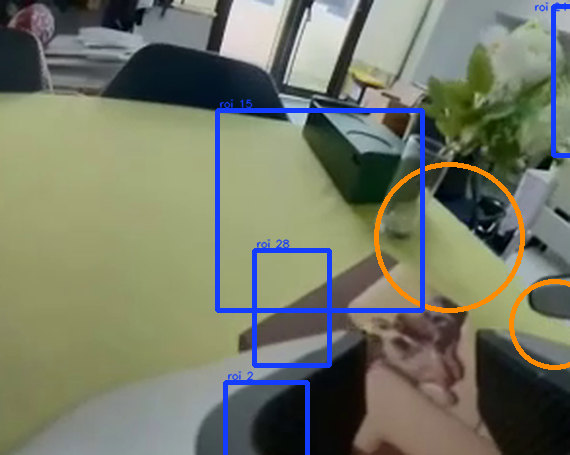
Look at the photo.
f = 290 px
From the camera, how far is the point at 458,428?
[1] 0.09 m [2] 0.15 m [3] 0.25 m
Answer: [2] 0.15 m
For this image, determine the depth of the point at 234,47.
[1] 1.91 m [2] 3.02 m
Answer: [2] 3.02 m
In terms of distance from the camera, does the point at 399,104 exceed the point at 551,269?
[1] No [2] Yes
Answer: [2] Yes
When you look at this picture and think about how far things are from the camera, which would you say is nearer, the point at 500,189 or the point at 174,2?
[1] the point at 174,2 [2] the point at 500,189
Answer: [1] the point at 174,2
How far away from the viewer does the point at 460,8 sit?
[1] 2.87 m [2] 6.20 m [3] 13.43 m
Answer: [1] 2.87 m
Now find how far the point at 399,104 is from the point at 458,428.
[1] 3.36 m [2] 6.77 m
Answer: [1] 3.36 m
